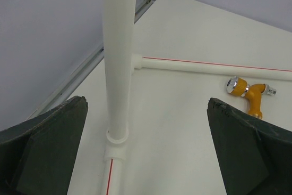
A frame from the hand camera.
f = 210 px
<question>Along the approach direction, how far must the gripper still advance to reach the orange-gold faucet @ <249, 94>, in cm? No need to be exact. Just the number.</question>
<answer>16</answer>
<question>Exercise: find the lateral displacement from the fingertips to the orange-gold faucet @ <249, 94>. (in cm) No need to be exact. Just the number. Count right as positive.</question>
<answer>21</answer>
